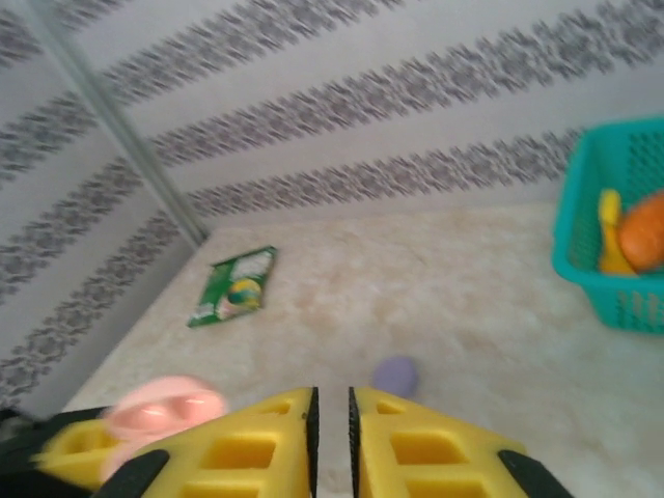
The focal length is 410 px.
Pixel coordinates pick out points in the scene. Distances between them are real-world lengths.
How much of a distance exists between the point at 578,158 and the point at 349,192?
354 mm

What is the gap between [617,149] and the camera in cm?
47.5

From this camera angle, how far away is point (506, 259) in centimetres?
52.3

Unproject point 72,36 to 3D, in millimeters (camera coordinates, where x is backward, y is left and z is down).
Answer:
(-703, 453, -377)

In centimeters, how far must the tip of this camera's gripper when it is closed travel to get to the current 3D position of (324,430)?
38.2

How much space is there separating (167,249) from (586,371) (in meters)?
0.794

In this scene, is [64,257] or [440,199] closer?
[440,199]

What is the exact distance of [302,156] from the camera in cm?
69.1

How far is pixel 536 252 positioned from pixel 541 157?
13.1 cm

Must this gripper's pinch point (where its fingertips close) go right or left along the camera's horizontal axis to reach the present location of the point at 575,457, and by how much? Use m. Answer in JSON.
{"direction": "right", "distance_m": 0.200}

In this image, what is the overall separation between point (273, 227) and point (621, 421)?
644 mm

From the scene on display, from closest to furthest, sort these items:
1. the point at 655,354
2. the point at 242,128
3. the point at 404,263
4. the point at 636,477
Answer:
1. the point at 636,477
2. the point at 655,354
3. the point at 404,263
4. the point at 242,128

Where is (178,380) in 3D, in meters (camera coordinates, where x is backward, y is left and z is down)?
(-0.171, 0.064, 0.053)

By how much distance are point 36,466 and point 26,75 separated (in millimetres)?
737

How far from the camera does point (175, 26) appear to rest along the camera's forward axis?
0.613 m

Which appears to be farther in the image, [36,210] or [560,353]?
[36,210]

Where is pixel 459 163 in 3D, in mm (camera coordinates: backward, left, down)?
(-590, -184, -130)

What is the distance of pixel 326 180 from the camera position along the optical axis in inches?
27.82

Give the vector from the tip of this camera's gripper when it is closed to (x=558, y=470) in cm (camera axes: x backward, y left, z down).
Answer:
(-23.6, -18.4, 14.2)

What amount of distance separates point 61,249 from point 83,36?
36.9cm

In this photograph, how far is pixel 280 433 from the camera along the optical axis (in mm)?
69

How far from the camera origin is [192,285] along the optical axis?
30.78 inches

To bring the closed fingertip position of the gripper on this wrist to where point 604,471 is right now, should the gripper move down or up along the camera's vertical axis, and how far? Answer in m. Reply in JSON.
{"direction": "down", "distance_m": 0.136}

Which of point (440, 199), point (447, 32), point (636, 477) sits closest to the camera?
point (636, 477)

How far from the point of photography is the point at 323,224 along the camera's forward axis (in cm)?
76.4

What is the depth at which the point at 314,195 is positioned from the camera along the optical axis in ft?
2.436
